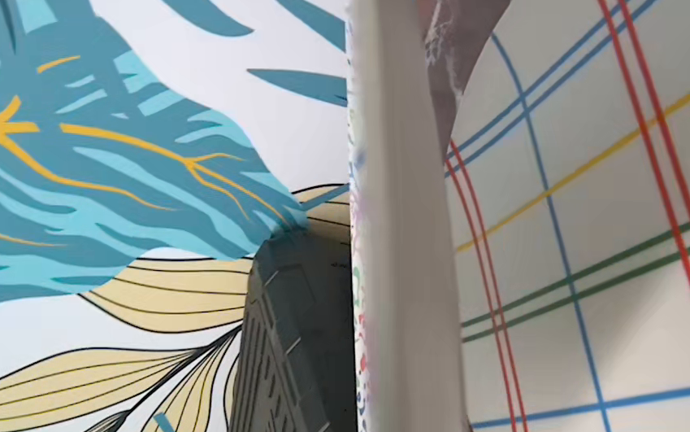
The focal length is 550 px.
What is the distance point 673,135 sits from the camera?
18.0 cm

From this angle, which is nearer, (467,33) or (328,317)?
(467,33)

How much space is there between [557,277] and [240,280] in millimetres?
330

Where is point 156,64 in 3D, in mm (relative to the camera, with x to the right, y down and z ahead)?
(-118, -92, 393)

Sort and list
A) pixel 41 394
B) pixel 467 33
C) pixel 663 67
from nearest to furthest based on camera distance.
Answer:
1. pixel 663 67
2. pixel 467 33
3. pixel 41 394

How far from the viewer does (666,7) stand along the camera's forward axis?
0.181 m

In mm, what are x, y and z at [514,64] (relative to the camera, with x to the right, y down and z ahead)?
(85, -70, 262)

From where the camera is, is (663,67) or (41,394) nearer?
(663,67)

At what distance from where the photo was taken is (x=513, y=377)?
267 mm

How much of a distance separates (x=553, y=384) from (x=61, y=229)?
362mm

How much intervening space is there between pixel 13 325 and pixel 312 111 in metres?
0.276

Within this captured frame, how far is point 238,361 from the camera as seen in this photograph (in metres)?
0.564

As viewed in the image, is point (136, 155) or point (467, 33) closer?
point (467, 33)

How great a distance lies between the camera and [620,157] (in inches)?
7.97

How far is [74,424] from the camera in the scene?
21.59 inches

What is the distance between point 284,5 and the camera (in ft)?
1.285

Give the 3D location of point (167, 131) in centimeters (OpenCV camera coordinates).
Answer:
(-11.9, -5.5, 42.0)

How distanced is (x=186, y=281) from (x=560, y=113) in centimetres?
35.8

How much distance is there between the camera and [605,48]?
0.209 metres

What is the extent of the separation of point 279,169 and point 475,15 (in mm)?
209

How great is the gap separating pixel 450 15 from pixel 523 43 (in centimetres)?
8.9

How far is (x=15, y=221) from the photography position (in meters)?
0.429

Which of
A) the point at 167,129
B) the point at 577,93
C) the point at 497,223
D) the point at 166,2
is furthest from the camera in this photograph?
the point at 167,129
